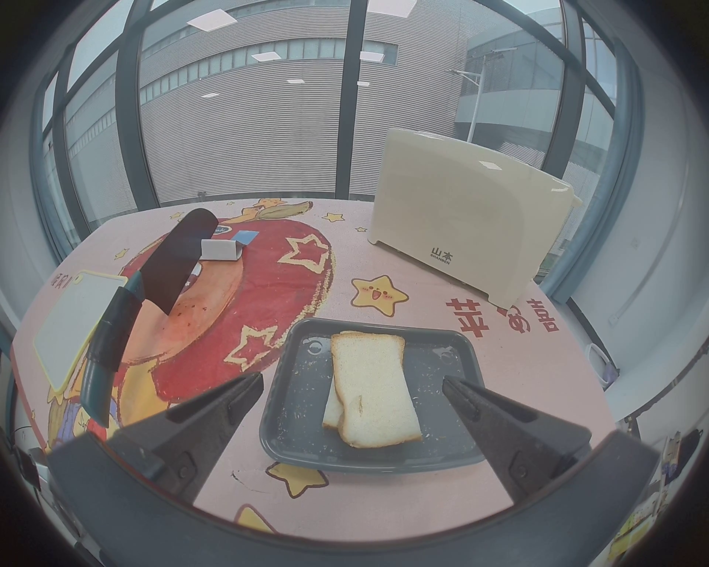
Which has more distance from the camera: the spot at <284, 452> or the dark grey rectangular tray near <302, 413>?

the dark grey rectangular tray near <302, 413>

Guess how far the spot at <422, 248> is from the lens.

23.9 cm

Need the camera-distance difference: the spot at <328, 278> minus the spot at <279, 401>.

10.9 cm

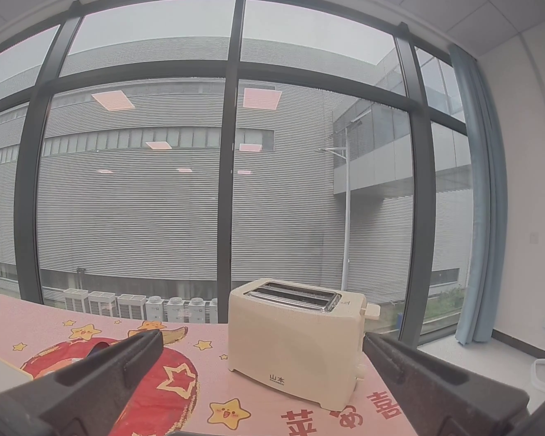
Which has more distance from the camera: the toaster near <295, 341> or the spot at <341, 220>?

the spot at <341, 220>

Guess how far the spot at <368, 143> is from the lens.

143.8 cm

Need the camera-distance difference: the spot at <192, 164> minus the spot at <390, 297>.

-21.8 cm

